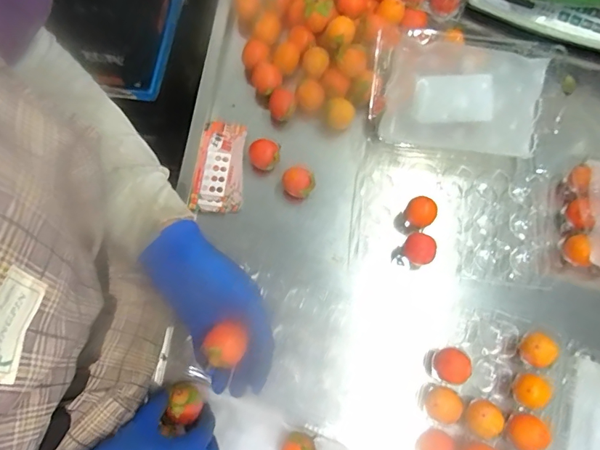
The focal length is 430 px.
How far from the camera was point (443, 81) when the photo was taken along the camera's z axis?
1.837 ft

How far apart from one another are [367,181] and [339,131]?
8.1 cm

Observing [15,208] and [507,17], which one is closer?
[15,208]

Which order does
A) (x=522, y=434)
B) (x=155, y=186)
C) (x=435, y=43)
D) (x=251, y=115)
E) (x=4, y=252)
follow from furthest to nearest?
(x=251, y=115) → (x=435, y=43) → (x=522, y=434) → (x=155, y=186) → (x=4, y=252)

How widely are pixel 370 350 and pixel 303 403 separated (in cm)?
12.7

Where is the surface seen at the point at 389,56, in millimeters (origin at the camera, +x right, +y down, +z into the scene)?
(115, -217, 555)

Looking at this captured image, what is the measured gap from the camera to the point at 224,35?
0.621 meters

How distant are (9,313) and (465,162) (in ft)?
1.616

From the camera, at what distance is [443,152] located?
544mm

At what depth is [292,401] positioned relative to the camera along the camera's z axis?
1.563ft

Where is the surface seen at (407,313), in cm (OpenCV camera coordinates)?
(13.7, 11.3, 55.1)

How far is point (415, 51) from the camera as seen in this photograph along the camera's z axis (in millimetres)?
549

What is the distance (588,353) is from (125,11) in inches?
30.97

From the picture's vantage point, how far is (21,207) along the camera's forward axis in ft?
0.715

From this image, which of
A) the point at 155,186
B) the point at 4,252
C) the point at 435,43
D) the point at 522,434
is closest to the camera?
the point at 4,252

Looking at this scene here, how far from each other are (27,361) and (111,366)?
0.547 feet

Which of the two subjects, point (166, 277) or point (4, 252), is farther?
point (166, 277)

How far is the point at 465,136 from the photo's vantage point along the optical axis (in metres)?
0.559

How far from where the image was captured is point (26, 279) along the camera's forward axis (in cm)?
22.5

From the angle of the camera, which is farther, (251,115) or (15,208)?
(251,115)

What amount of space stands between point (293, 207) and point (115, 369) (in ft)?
0.922

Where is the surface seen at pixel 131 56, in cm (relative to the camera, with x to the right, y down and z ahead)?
(-28.3, -28.3, 72.6)

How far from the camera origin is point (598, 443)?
48.4 cm
